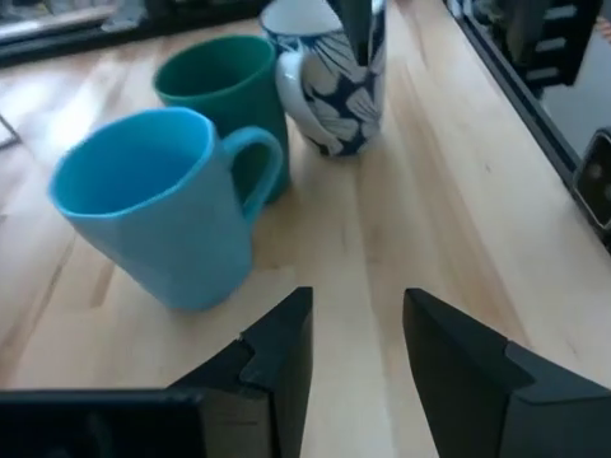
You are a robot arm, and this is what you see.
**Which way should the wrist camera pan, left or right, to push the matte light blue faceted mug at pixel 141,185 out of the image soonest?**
right

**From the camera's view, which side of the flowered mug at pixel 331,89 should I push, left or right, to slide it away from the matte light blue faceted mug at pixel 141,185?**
left

